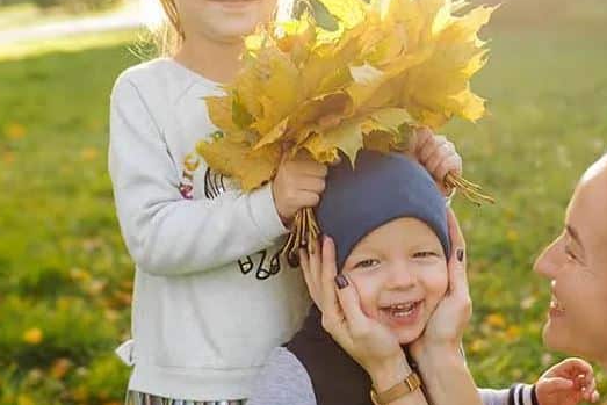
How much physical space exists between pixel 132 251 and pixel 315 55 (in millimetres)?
557

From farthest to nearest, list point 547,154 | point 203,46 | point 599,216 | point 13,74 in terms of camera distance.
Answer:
point 13,74 > point 547,154 > point 203,46 > point 599,216

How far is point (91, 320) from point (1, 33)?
59.5ft

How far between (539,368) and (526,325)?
452 mm

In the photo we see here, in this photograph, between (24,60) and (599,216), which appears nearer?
(599,216)

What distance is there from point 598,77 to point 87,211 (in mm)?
6842

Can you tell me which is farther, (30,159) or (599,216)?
(30,159)

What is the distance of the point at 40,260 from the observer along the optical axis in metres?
5.60

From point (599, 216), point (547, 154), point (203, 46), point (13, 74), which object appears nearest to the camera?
point (599, 216)

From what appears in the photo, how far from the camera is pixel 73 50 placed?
15.9 metres

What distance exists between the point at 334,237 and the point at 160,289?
450mm

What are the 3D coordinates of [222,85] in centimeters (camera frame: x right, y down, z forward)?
(-15, -22, 208)

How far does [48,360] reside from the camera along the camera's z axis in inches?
182

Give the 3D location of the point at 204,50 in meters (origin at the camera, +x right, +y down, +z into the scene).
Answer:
(-0.20, -0.30, 2.19)

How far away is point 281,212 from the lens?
1.91 metres

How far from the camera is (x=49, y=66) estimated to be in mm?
13596

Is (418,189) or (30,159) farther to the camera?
(30,159)

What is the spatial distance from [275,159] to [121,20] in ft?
80.0

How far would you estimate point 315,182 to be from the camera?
74.5 inches

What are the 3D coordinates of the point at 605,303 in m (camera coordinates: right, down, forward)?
(0.49, 0.16, 1.72)

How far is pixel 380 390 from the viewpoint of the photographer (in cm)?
185

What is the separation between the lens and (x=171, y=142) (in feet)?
6.86

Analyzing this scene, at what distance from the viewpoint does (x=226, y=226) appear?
1.94m
